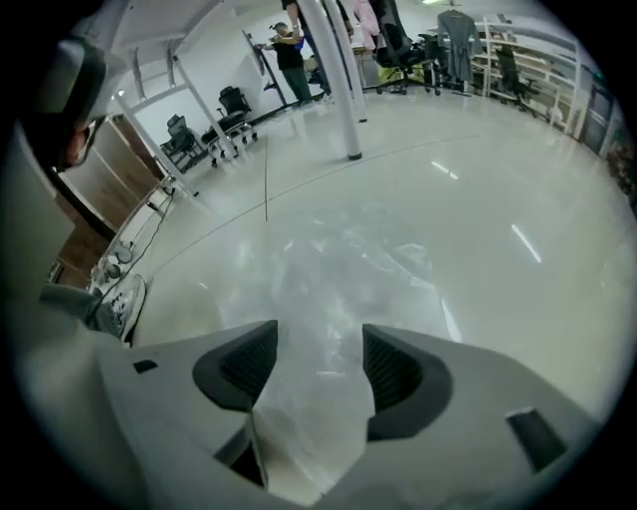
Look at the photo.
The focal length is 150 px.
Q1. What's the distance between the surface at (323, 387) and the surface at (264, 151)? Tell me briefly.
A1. Taking depth into account, the surface at (323, 387) and the surface at (264, 151) are 72.2 centimetres apart.

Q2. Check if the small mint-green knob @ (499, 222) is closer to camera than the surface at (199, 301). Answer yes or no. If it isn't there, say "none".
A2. none

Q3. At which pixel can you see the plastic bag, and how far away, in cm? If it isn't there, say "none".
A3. (334, 285), 16.7 centimetres

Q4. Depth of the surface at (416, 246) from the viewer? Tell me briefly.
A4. The surface at (416, 246) lies at roughly 15.3 centimetres from the camera.

